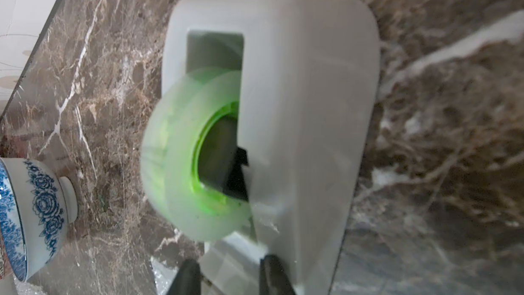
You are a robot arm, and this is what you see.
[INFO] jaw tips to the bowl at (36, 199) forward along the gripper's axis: 14 cm.
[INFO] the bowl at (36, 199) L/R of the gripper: Left.
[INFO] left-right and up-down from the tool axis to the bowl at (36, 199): Left: 18 cm, then down: 10 cm.
